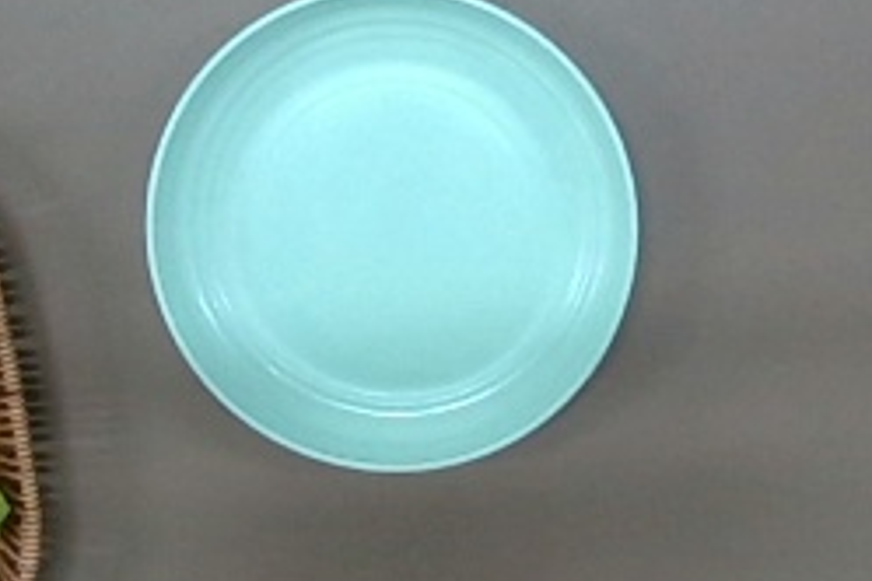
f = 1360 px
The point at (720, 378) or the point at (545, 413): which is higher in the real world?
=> The point at (545, 413).
